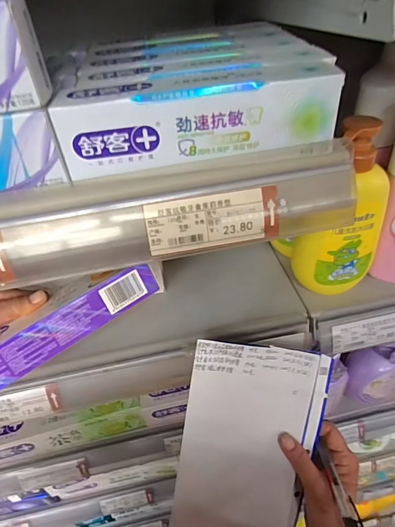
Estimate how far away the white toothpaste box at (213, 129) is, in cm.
24.4
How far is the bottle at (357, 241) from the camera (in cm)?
36.0
